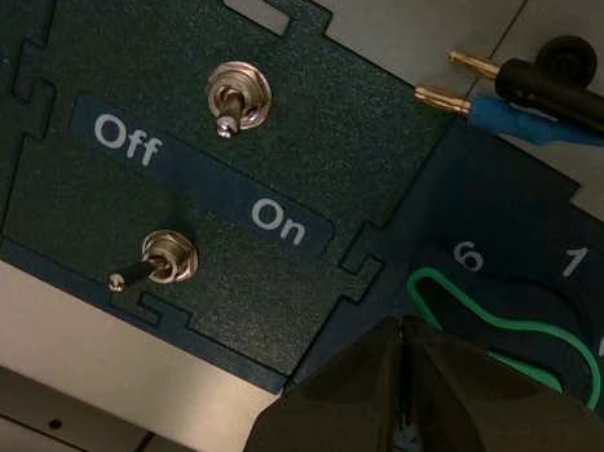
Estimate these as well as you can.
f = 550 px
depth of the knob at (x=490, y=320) 145 mm
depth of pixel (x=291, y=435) 78 mm
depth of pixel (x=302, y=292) 164 mm
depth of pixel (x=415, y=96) 131 mm
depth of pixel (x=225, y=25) 137 mm
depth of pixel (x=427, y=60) 129 mm
